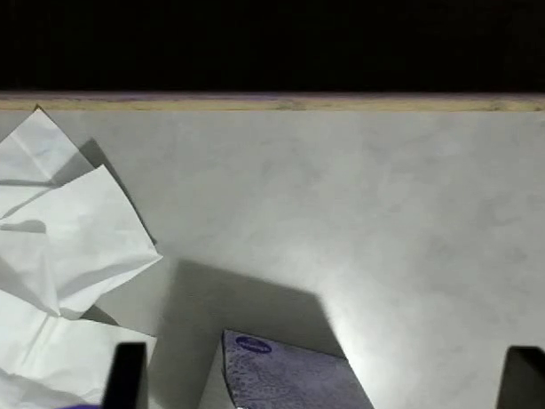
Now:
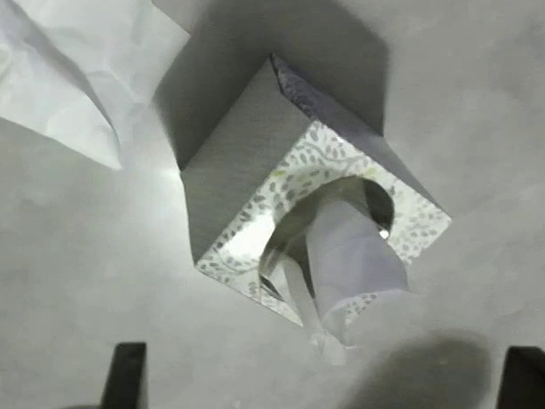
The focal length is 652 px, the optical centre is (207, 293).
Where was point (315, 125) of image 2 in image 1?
out of view
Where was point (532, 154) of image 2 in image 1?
[492, 330]
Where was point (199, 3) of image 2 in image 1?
[154, 314]
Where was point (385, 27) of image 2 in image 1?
[308, 282]
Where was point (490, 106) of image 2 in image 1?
[430, 307]
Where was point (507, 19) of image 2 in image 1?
[408, 243]
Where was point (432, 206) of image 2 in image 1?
out of view
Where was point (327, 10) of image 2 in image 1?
[255, 286]
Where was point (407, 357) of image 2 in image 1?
out of view
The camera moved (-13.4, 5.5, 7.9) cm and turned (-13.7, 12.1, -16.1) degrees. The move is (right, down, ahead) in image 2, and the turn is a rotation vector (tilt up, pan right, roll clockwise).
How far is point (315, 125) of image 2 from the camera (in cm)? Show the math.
Match in image 1: out of view, so can't triangulate
Estimated depth ~ 34.6 cm
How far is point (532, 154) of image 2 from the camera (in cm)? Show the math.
Match in image 1: (492, 330)
Lens distortion: small
Corrected for the turn = (492, 330) rotated by (13.7, -12.1, 16.1) degrees = (343, 232)
Disparity in x = 343 - 532 = -189 px
Pixels from centre = 343 - 207 = 136 px
Depth = (focal length * move right - pixels from centre * move ahead) / disparity = (652 * (-13.4) - 136 * 7.9) / (-189) = (-8736.8 - 1074.4) / (-189) = -9811.2 / (-189) = 51.9 cm
